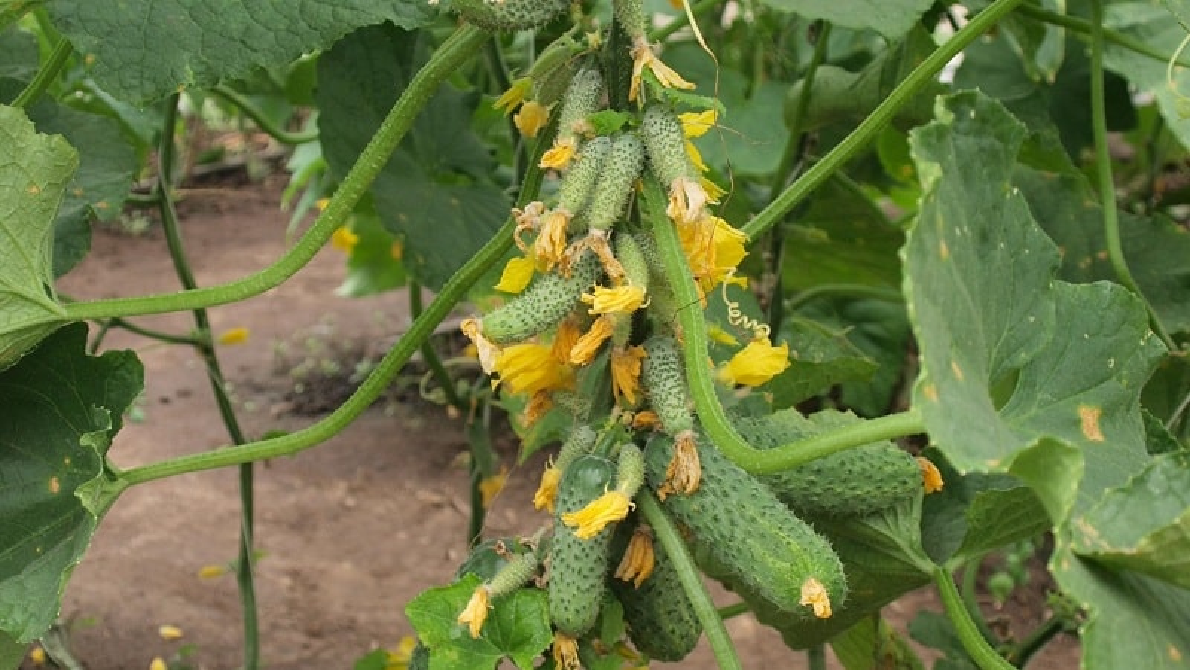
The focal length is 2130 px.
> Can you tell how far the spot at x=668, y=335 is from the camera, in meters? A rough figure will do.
0.77 m
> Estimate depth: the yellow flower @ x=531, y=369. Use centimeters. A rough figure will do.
80 cm
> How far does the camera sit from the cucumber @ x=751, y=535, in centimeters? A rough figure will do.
74 cm
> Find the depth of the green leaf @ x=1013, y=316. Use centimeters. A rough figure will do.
75 cm
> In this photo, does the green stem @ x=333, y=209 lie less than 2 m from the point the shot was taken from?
Yes
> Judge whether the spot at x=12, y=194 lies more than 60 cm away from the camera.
Yes
